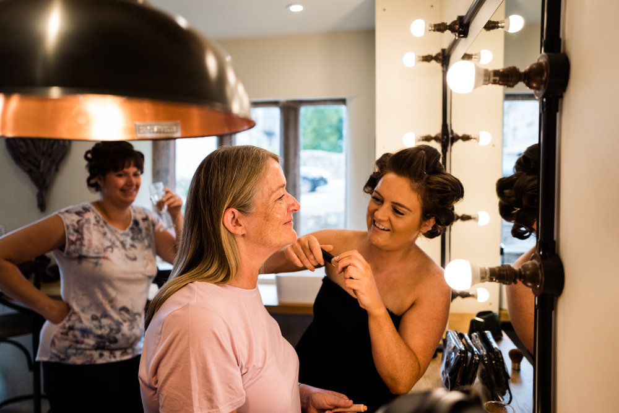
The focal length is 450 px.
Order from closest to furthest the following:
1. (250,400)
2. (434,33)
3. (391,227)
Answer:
1. (250,400)
2. (391,227)
3. (434,33)

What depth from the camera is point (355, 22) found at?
352 cm

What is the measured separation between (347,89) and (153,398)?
321 centimetres

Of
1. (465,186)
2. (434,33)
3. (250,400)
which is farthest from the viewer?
(434,33)

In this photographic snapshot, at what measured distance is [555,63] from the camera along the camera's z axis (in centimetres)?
69

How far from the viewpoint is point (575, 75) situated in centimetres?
66

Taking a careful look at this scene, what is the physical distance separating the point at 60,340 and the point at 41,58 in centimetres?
167

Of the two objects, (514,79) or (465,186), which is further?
(465,186)

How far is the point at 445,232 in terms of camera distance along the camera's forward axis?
7.18ft

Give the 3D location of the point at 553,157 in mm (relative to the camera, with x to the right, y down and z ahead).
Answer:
(402, -81, 736)

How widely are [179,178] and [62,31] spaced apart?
3.90 metres

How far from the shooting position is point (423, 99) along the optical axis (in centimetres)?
298

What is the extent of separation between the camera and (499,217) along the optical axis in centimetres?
124

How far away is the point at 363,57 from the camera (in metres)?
3.72

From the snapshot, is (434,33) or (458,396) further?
(434,33)

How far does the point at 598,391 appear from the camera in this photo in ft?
2.00

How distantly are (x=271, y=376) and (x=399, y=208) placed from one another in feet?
1.96

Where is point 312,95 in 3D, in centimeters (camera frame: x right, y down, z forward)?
(3, -96, 386)

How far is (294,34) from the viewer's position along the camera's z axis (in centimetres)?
382

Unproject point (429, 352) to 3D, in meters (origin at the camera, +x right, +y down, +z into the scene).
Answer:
(0.33, 0.40, 1.23)

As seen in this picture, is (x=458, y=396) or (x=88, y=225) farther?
(x=88, y=225)

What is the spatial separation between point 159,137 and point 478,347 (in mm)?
983

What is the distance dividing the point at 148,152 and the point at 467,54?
328 cm
